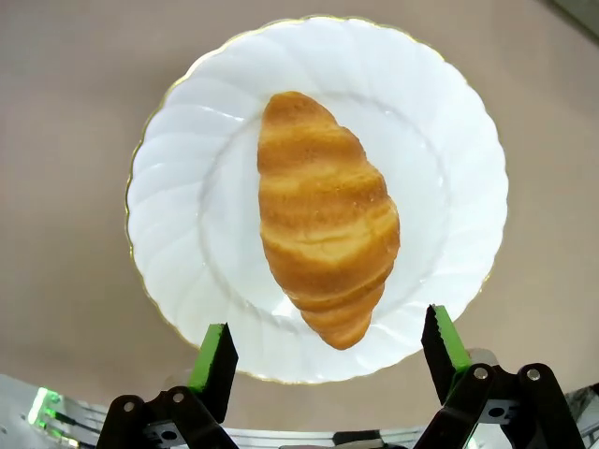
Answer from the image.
| range to the point at (189, 263) | 184 mm |
| range the bread seen at (323, 218) to the point at (189, 263) | 86 mm |
| camera depth of the plate seen at (179, 215) | 172 mm |
| the bread seen at (323, 218) z distance from camera | 145 mm |
